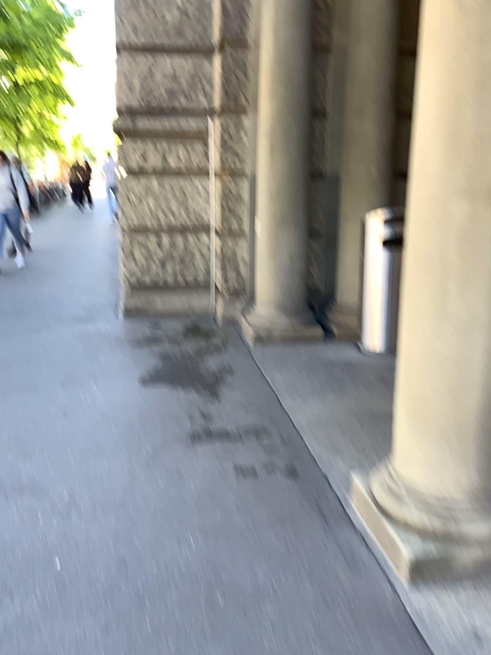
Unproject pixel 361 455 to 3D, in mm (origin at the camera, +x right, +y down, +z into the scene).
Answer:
(561, 621, 3203)

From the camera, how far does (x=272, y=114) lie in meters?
4.81

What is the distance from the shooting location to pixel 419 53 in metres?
2.07

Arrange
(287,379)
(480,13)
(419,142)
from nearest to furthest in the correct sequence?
(480,13), (419,142), (287,379)

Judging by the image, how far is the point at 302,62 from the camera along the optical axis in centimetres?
475

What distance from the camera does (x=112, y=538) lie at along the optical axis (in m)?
2.53

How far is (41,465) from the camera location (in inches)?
124

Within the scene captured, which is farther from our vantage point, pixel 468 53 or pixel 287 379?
pixel 287 379

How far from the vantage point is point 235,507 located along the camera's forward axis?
8.99ft

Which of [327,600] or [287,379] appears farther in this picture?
[287,379]

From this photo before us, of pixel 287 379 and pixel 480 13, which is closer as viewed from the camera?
pixel 480 13

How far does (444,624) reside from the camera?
2.05 meters

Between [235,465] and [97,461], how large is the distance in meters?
0.66

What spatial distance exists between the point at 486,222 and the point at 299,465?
154cm

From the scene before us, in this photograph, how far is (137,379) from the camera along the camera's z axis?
4.34 m

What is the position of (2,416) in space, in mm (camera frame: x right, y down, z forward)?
(-1360, 493, 3723)

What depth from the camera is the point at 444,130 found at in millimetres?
2042

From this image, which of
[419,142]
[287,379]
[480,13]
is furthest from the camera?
[287,379]

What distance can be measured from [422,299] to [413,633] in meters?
1.04

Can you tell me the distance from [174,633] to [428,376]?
3.76ft

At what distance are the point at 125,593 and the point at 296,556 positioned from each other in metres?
0.61

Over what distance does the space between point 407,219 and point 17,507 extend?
1.93 metres

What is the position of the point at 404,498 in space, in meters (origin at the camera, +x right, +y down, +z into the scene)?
(0.57, 0.61, 2.36)
